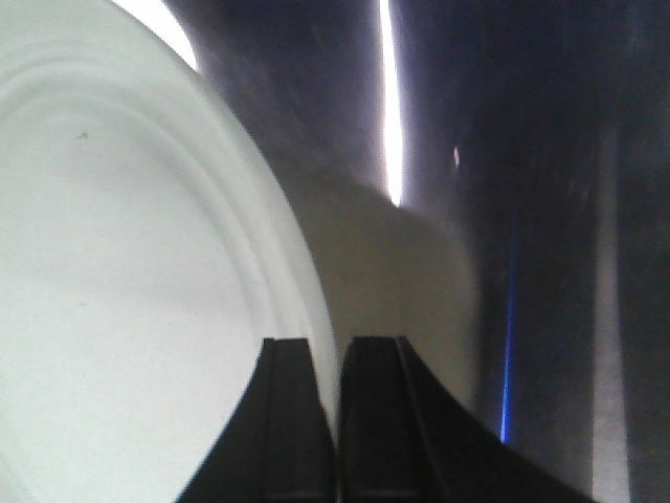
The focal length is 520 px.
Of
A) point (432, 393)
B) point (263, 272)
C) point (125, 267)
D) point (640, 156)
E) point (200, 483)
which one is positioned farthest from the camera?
point (640, 156)

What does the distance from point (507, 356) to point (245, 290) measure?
0.107 metres

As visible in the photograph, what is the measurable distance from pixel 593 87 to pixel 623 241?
2.12 inches

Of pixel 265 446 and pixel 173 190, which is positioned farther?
pixel 173 190

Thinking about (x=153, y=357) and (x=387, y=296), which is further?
(x=387, y=296)

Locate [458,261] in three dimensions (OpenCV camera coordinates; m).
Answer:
(0.046, 0.011, 0.195)

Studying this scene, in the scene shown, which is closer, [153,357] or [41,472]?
[153,357]

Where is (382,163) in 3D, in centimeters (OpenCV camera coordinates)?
(1.9, -2.7, 20.4)

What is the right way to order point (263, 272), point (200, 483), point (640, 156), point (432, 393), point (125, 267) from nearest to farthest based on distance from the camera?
point (200, 483) → point (432, 393) → point (263, 272) → point (125, 267) → point (640, 156)

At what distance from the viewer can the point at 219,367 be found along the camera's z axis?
14.7 cm

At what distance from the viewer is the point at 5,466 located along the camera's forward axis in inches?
7.49

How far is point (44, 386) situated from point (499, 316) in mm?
161

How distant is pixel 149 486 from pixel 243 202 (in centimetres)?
10.0

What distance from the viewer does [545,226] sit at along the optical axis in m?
0.186

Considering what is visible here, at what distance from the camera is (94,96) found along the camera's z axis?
0.139 m

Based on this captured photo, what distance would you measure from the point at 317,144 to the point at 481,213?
7.1cm

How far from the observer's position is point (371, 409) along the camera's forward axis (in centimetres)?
8.9

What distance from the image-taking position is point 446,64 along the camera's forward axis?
196 millimetres

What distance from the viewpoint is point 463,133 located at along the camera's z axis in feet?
0.637

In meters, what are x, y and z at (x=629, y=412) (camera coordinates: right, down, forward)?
(0.099, 0.061, 0.176)

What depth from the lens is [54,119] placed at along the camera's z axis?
0.149 m

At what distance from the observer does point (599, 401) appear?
18.0cm

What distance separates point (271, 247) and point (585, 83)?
129 millimetres
